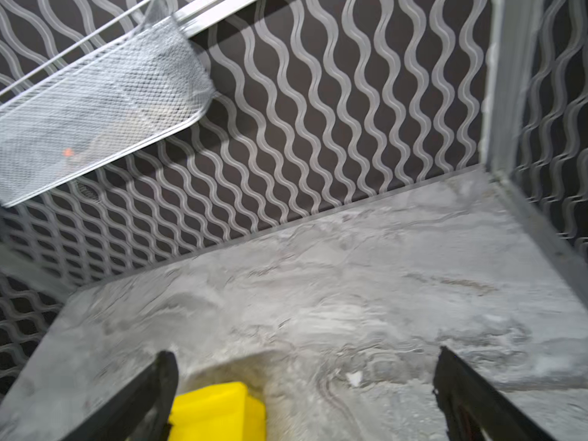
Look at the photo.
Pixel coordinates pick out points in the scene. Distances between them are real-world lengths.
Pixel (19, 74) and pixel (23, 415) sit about 0.626 meters from each other.
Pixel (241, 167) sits 0.557 meters from the camera.
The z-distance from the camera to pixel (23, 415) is 0.573 meters.
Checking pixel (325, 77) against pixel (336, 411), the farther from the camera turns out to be pixel (325, 77).
